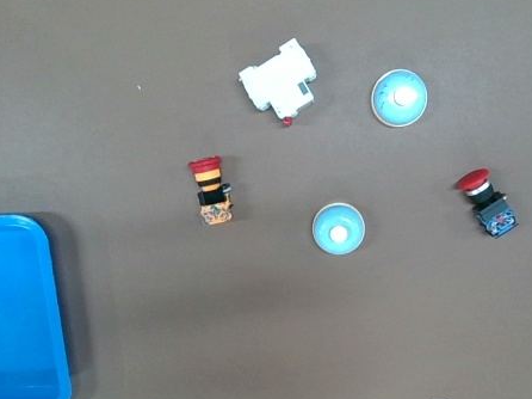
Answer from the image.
Once the picture is rotated 180 degrees, which would have the larger top-origin y pixel value, the small red cap near (475, 179) or the glossy blue dome bell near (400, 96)?
Answer: The glossy blue dome bell
If paint floods the photo upward from the bottom, does the small red cap near (475, 179) stay clear of it longer than the glossy blue dome bell?
Answer: No
